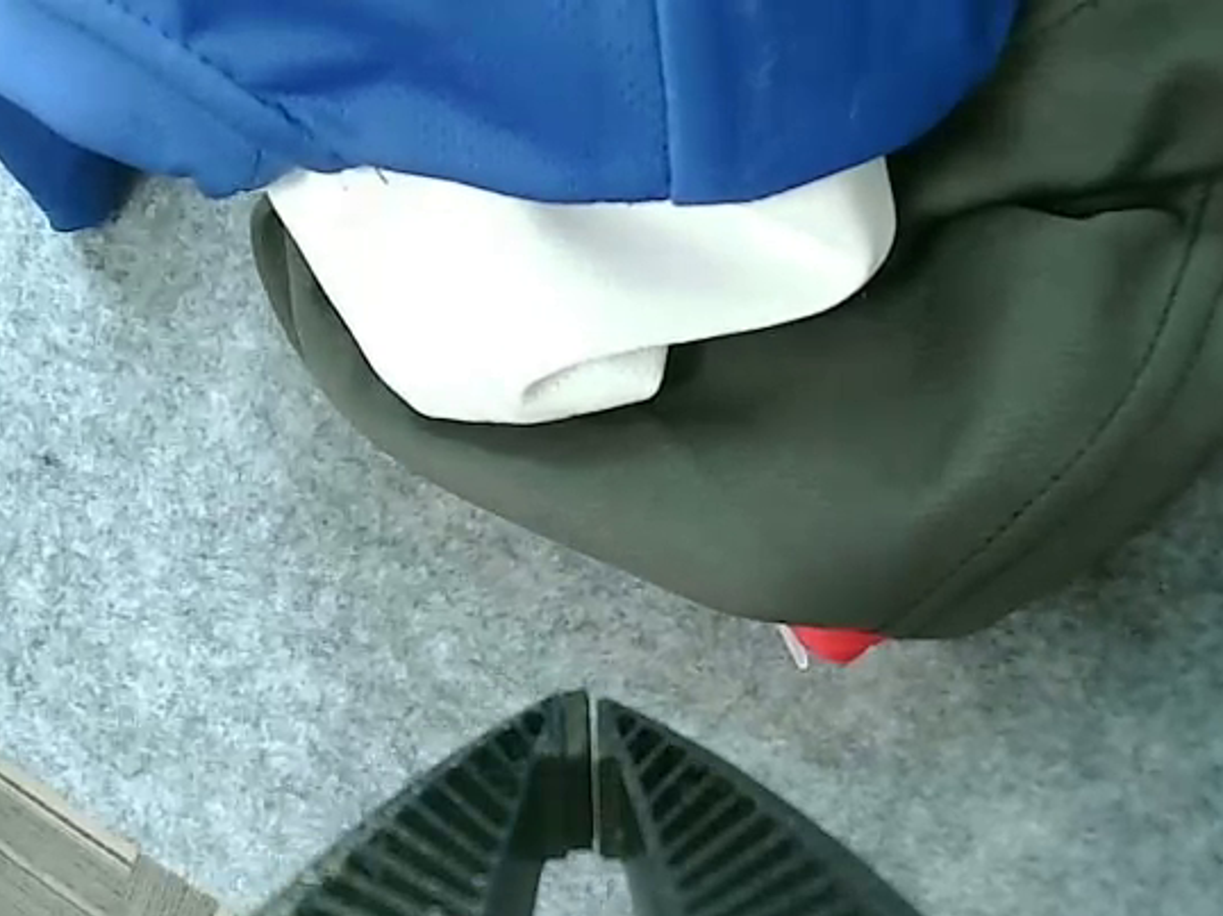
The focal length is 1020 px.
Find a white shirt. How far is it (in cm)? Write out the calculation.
Position in the image: (562, 298)
Endpoints: (330, 299), (860, 287)
Size in the image = √((860 − 330)² + (299 − 287)²) = 530 px
Physical size ≈ 8.4 cm
Depth = focal length × physical size / size in the image = 1020 × 8.4 / 530 = 16.2 cm
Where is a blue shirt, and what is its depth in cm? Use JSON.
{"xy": [494, 80], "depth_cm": 12.3}
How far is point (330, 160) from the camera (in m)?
0.14
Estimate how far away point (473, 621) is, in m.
0.22
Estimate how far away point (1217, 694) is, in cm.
17.8
